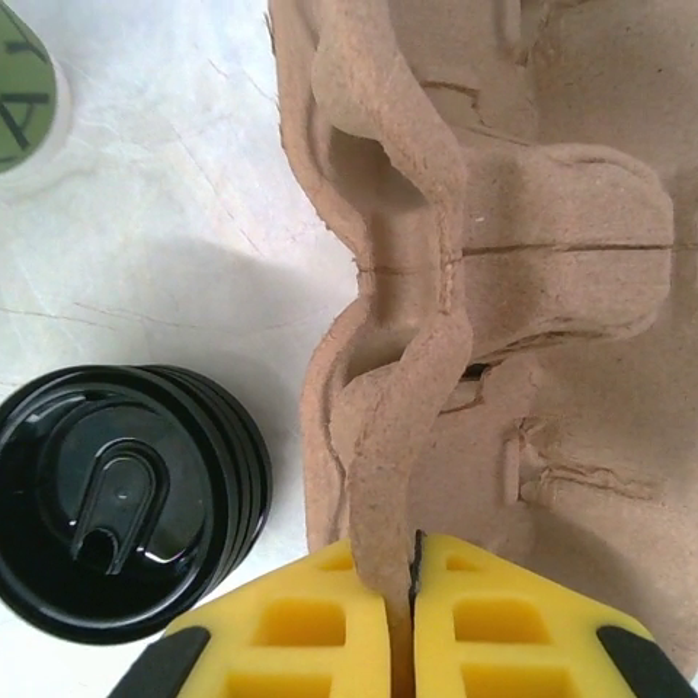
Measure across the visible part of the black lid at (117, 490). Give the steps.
Real span ≈ 8.7 cm
Opposite edges: (117, 368), (117, 642)
Span in the image = 642 - 368 = 274 px
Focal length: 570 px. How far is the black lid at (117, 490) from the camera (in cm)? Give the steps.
Distance = focal length × real span / span in the image = 570 × 8.7 / 274 = 18.1 cm
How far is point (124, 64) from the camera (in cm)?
23.5
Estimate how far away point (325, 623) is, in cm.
7.1
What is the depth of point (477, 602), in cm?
7.0
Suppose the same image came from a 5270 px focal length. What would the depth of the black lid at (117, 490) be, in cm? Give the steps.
Distance = focal length × real span / span in the image = 5270 × 8.7 / 274 = 167.3 cm
